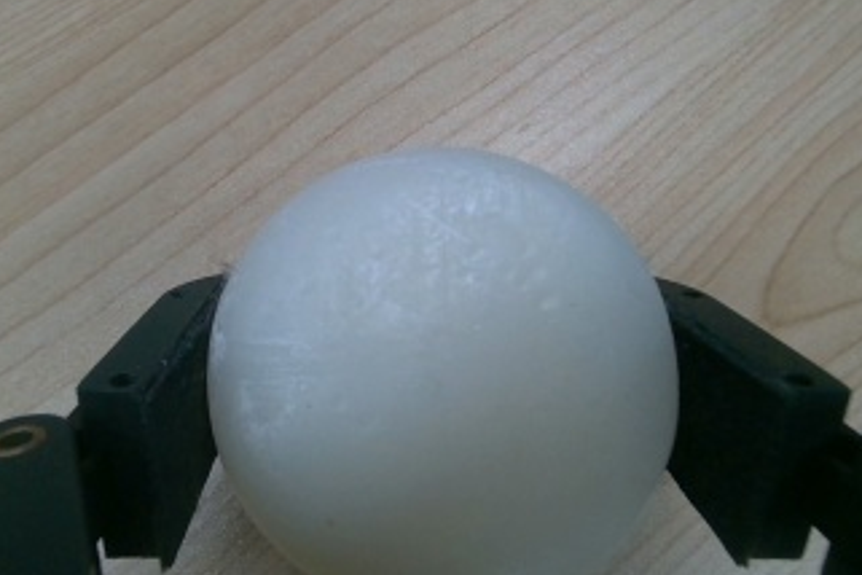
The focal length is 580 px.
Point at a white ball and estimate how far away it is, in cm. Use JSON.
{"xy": [441, 374], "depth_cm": 6.7}
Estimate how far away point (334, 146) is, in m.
0.120
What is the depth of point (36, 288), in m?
0.115
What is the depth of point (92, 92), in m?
0.124
